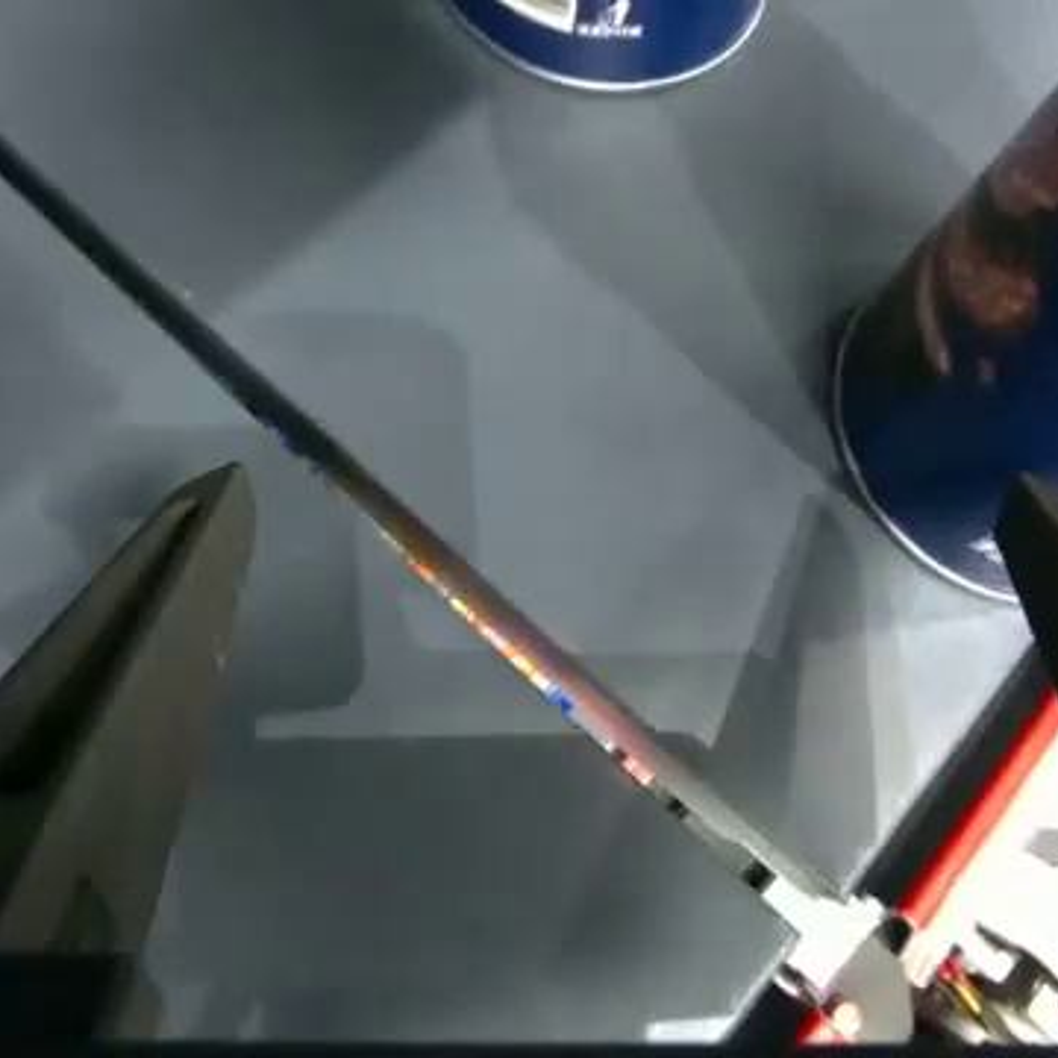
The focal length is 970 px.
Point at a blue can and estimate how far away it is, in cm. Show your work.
Location: (609, 45)
Edges: (492, 45), (739, 45)
Apparent span = 739 - 492 = 247 px
Physical span ≈ 4.7 cm
Distance = focal length × physical span / apparent span = 970 × 4.7 / 247 = 18.5 cm
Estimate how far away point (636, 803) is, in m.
0.15
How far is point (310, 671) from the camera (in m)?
0.15
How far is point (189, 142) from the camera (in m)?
0.17
